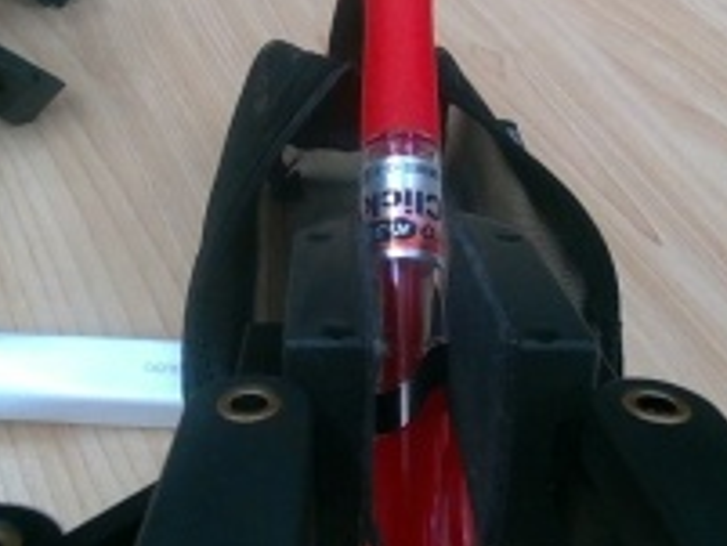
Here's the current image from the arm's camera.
Input: I need to know: is the surface at (186, 52) nearer the camera than the surface at (649, 291) is? (yes/no)
Output: no
Input: what is distance of the surface at (113, 66) to the camera
Reply in plain English.
Output: The distance between the camera and the surface at (113, 66) comes out to 299 mm.
Input: Report the depth value at the surface at (627, 63). Reply in plain English.
Output: The surface at (627, 63) is at a depth of 331 mm.
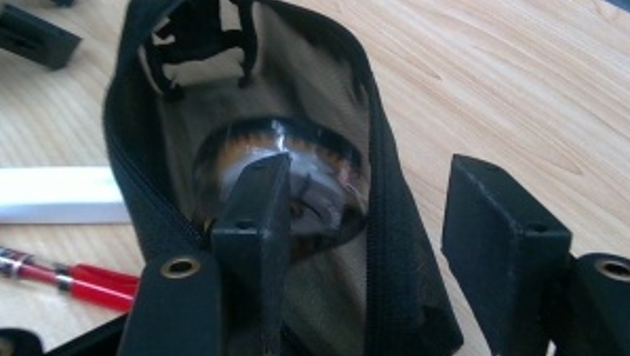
Input: I need to know: is the surface at (329, 308) nearer the camera than the surface at (555, 148) is? (yes/no)
Output: yes
Input: what is distance of the surface at (485, 260) to the camera
Reply in plain English.
Output: The distance between the camera and the surface at (485, 260) comes out to 84 mm.
Input: Report the depth value at the surface at (616, 180). Reply in plain English.
Output: The surface at (616, 180) is at a depth of 242 mm.
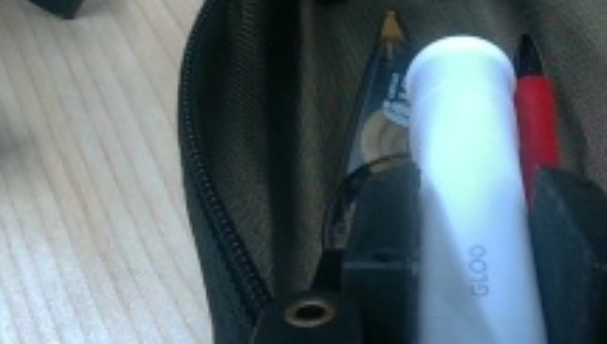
Input: I need to know: is the surface at (388, 117) nearer the camera than the surface at (345, 305) is? (yes/no)
Output: no
Input: what is distance of the surface at (583, 311) to the camera
Reply in plain English.
Output: The distance between the camera and the surface at (583, 311) comes out to 71 mm.
Input: Report the depth value at the surface at (156, 300). Reply in plain English.
Output: The surface at (156, 300) is at a depth of 166 mm.
